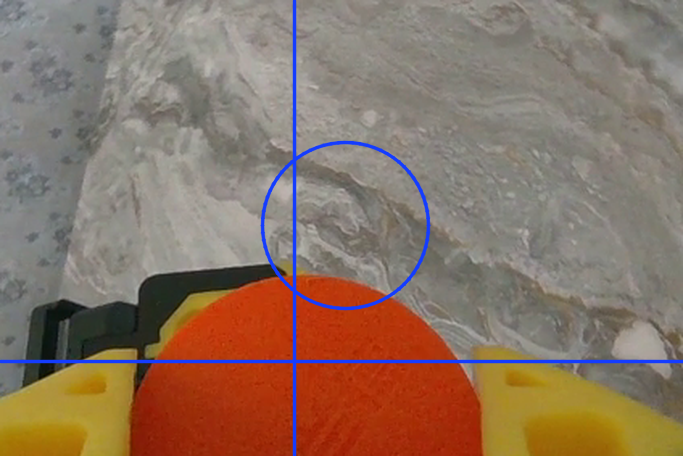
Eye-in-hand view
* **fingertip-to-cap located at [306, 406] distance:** 0.5 in
